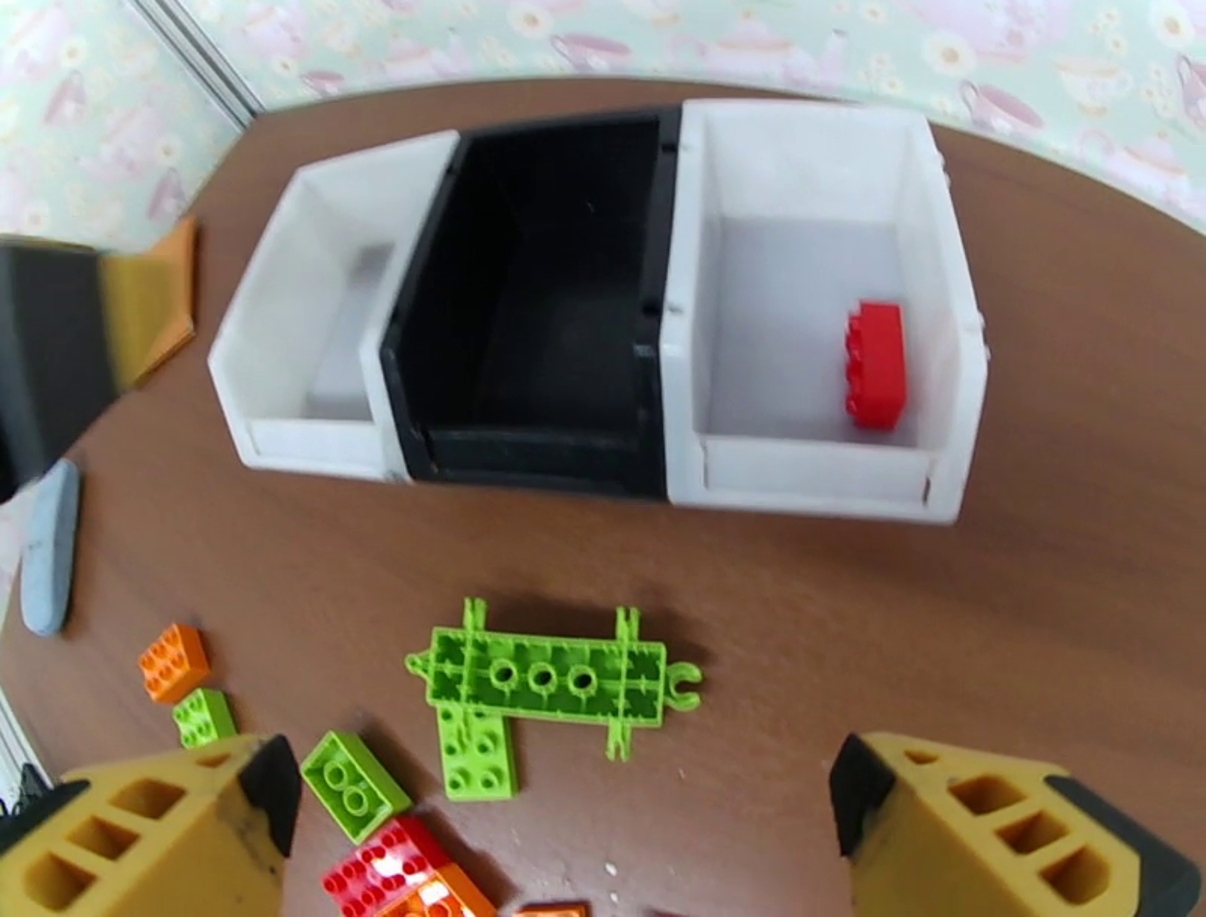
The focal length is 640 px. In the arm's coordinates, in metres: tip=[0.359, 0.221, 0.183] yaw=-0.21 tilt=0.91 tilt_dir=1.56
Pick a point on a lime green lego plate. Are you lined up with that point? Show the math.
Lime green lego plate: pixel (552, 679)
Spot straight below the gripper: (689, 742)
Error right in the picture ≈ -0.053 m
Error up in the picture ≈ 0.029 m
Picture right, in the arm's axes = (cos(yaw), sin(yaw)) = (cos(-0.21), sin(-0.21)) = (0.978, -0.208)
Picture up, in the arm's axes = (-sin(yaw), cos(yaw)) = (0.208, 0.978)
Move = error right * picture right + error up * picture up = -0.053 * (0.978, -0.208) + 0.029 * (0.208, 0.978) = (-0.046, 0.039) m
Goal = tip + move = (0.359, 0.221) + (-0.046, 0.039) = (0.313, 0.260) m
Length of the move = sqrt((-0.046)^2 + 0.039^2) = 0.060 m
Lined up (within 0.02 m)? 0.060 >= 0.02, so no
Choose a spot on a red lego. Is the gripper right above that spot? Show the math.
Red lego: pixel (878, 362)
Spot straight below the gripper: (689, 742)
Error right in the picture ≈ 0.093 m
Error up in the picture ≈ 0.143 m
Picture right, in the arm's axes = (cos(yaw), sin(yaw)) = (cos(-0.21), sin(-0.21)) = (0.978, -0.208)
Picture up, in the arm's axes = (-sin(yaw), cos(yaw)) = (0.208, 0.978)
Move = error right * picture right + error up * picture up = 0.093 * (0.978, -0.208) + 0.143 * (0.208, 0.978) = (0.121, 0.121) m
Goal = tip + move = (0.359, 0.221) + (0.121, 0.121) = (0.480, 0.342) m
Length of the move = sqrt(0.121^2 + 0.121^2) = 0.171 m
Lined up (within 0.02 m)? 0.171 >= 0.02, so no
